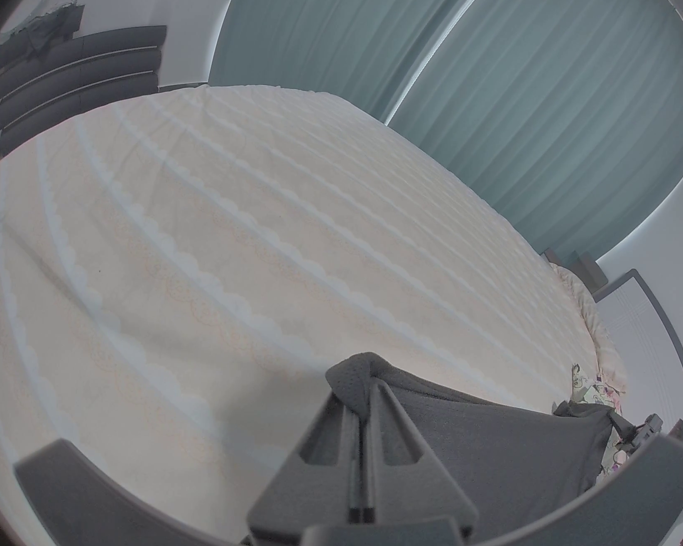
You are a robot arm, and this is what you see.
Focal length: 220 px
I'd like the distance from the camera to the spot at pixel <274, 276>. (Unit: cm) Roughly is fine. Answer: Roughly 19 cm.
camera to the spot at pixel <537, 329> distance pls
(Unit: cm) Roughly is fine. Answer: Its depth is about 37 cm.
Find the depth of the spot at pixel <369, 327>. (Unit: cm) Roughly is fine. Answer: Around 20 cm.
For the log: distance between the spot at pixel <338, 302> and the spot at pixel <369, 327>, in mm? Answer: Close to 38 mm.
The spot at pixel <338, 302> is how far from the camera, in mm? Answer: Close to 207 mm.
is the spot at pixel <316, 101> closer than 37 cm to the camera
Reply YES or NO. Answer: NO
